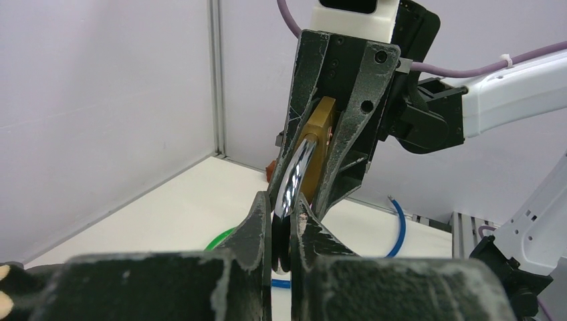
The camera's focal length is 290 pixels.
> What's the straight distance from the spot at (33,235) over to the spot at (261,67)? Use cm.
63.6cm
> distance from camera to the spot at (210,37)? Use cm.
81.9cm
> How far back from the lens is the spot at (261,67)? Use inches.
32.0in
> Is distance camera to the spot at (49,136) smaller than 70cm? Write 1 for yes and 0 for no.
1
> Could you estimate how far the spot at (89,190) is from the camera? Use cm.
62.1cm
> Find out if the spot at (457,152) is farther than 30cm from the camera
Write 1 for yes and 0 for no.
1
